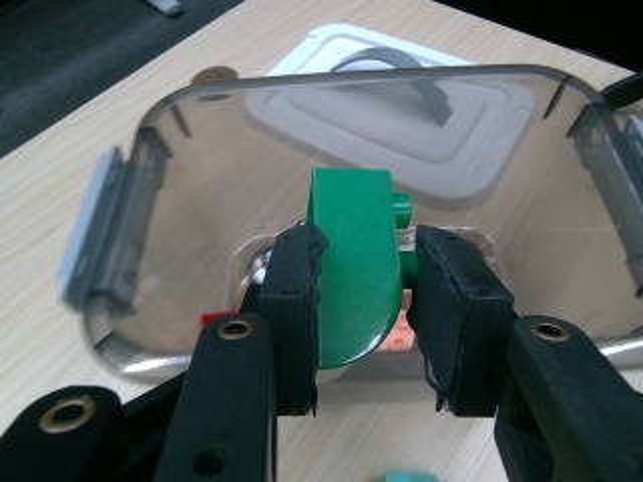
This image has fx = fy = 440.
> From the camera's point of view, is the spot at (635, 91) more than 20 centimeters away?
yes
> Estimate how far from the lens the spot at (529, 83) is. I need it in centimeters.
about 23.4 centimeters
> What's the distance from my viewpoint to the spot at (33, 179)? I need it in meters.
about 0.393 meters
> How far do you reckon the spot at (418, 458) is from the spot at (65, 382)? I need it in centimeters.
about 23.2 centimeters
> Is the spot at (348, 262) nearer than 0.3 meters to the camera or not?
yes
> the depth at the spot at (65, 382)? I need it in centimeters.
about 29.0 centimeters
